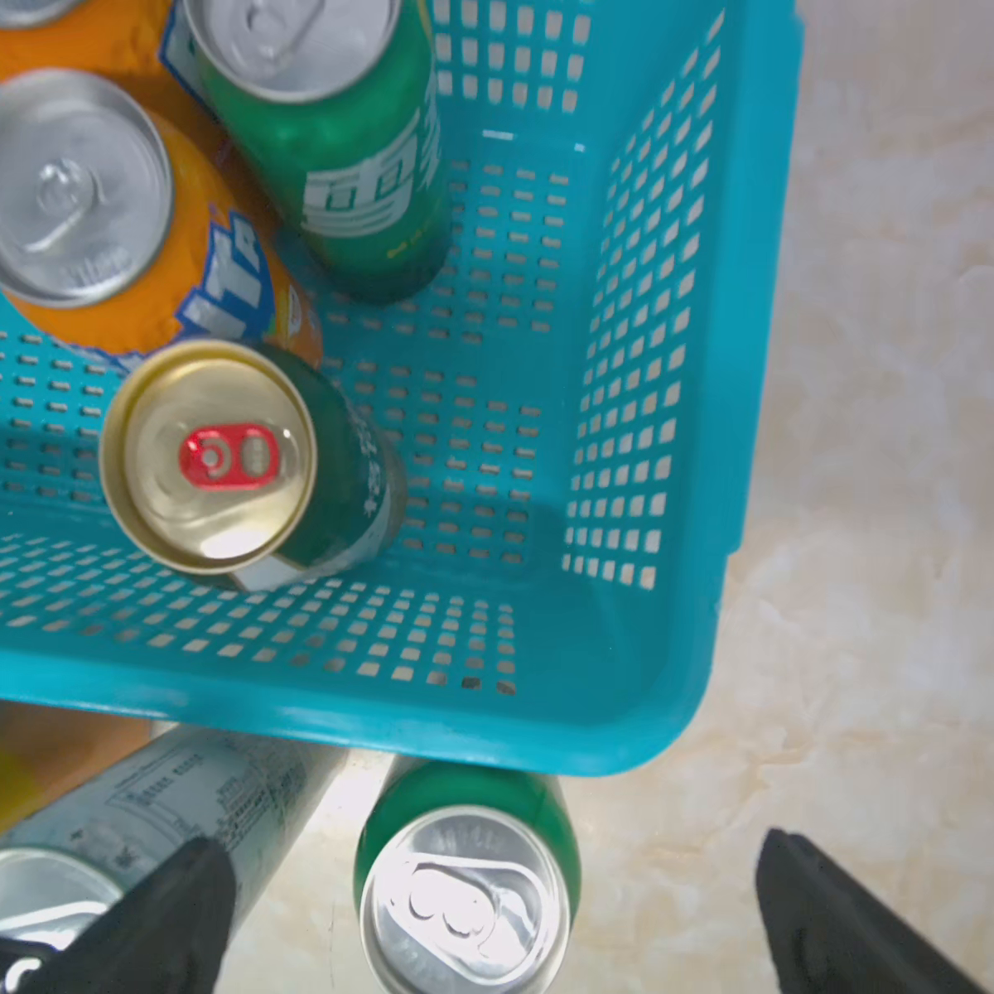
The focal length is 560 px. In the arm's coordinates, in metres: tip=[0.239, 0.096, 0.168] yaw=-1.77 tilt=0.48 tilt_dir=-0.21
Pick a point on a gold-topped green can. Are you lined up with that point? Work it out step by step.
Gold-topped green can: pixel (223, 463)
Where the gripper would land: (500, 728)
Offset right in the image ≈ -0.069 m
Offset up in the image ≈ 0.065 m
Image right, in the arm's axes = (cos(yaw), sin(yaw)) = (cos(-1.77), sin(-1.77)) = (-0.198, -0.980)
Image up, in the arm's axes = (-sin(yaw), cos(yaw)) = (0.980, -0.198)
Move = offset right · image right + offset up · image up = -0.069 · (-0.198, -0.980) + 0.065 · (0.980, -0.198) = (0.077, 0.055) m
New position = tip + move = (0.239, 0.096) + (0.077, 0.055) = (0.316, 0.151) m
Distance to move = √(0.077² + 0.055²) = 0.095 m
Lined up (within 0.02 m)? 0.095 ≥ 0.02, so no
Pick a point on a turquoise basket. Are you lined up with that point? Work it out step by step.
Turquoise basket: pixel (315, 697)
Where the gripper would land: (500, 728)
Offset right in the image ≈ -0.051 m
Offset up in the image ≈ 0.008 m
Image right, in the arm's axes = (cos(yaw), sin(yaw)) = (cos(-1.77), sin(-1.77)) = (-0.198, -0.980)
Image up, in the arm's axes = (-sin(yaw), cos(yaw)) = (0.980, -0.198)
Move = offset right · image right + offset up · image up = -0.051 · (-0.198, -0.980) + 0.008 · (0.980, -0.198) = (0.018, 0.048) m
New position = tip + move = (0.239, 0.096) + (0.018, 0.048) = (0.257, 0.144) m
Distance to move = √(0.018² + 0.048²) = 0.051 m
Lined up (within 0.02 m)? 0.051 ≥ 0.02, so no
